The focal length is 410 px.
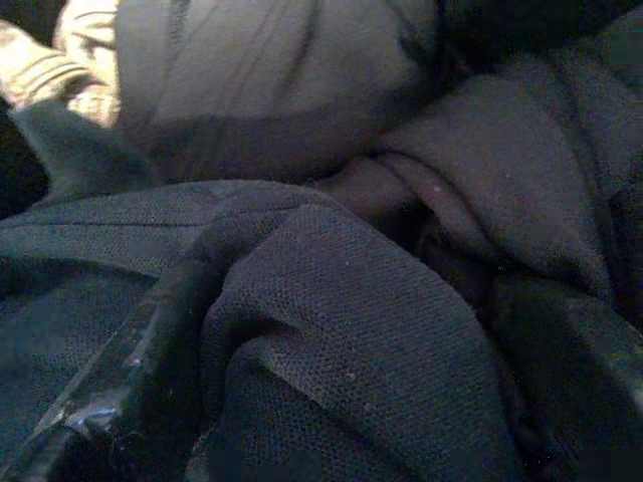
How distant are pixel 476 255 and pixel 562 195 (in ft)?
0.068

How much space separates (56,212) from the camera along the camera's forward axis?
0.356 feet

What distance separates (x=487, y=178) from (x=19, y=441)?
0.107m

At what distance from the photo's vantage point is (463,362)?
0.070 metres

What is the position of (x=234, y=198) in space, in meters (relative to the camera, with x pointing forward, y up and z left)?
(0.100, 0.010, 0.022)

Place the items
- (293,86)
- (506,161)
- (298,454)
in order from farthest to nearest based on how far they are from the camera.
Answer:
1. (293,86)
2. (506,161)
3. (298,454)

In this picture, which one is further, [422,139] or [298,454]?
[422,139]

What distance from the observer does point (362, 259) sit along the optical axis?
0.238 feet

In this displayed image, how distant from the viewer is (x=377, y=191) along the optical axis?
97 mm

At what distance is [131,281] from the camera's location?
9.6 centimetres

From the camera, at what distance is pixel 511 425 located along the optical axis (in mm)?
75

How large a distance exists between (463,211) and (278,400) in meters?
0.053

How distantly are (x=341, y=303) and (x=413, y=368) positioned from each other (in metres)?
0.015

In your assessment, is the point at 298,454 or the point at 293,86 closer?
the point at 298,454

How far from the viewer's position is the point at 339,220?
7.8 cm

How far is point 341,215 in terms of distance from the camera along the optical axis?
0.080 m

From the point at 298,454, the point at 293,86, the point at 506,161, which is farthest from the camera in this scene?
the point at 293,86

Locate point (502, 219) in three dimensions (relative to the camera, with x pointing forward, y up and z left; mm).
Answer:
(83, 4, -36)

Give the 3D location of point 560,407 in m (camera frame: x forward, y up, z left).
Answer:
(0.069, -0.029, -0.040)

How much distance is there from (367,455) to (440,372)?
17 mm

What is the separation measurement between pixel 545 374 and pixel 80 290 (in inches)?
4.03

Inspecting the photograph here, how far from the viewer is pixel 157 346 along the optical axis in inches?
2.54
